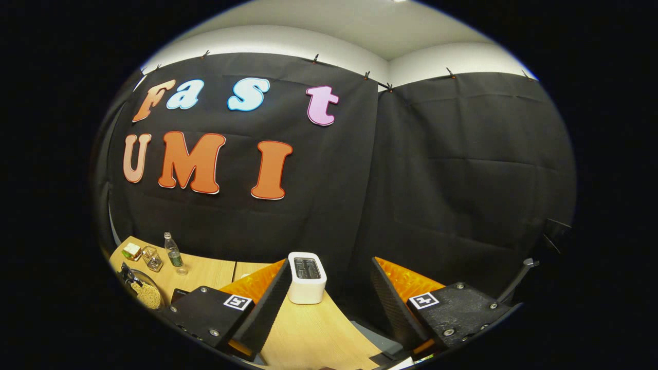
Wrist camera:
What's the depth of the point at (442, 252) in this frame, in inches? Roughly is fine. about 19 inches
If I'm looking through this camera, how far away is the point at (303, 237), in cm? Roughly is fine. about 78 centimeters
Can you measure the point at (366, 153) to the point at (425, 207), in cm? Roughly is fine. about 47 centimeters
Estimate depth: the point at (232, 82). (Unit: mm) about 533 millimeters
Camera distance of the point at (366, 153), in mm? about 888 millimeters
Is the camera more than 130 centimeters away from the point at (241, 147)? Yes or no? no
